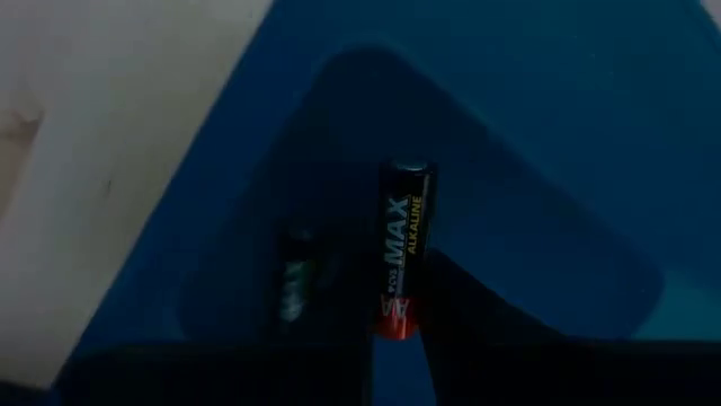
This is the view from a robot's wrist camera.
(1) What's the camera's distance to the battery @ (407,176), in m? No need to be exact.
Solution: about 0.08 m
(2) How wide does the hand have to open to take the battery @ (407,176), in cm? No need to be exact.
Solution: about 1 cm
